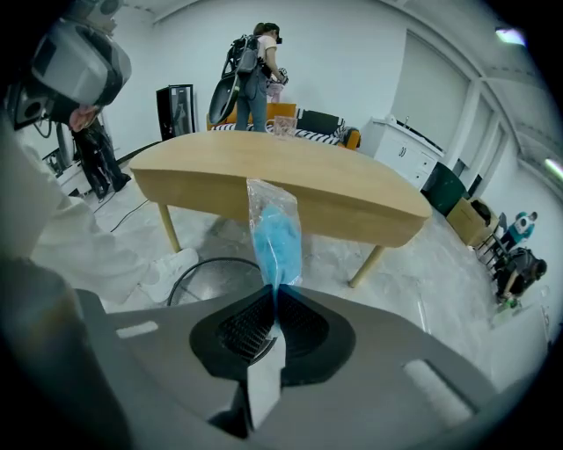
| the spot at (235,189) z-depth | 23.3 centimetres. |
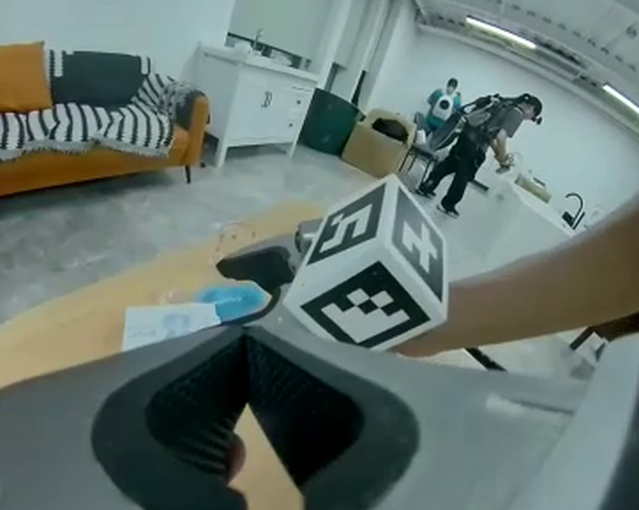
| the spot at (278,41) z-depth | 209.3 centimetres. |
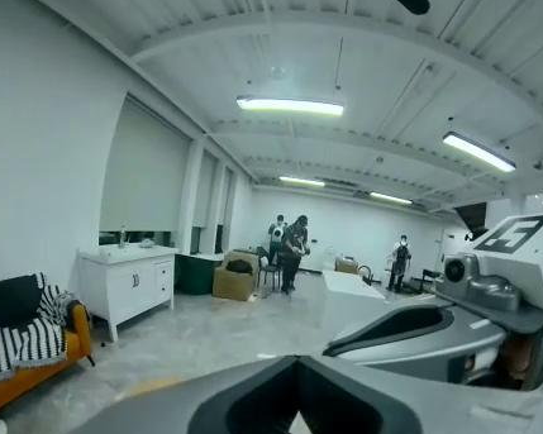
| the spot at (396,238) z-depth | 453.9 centimetres. |
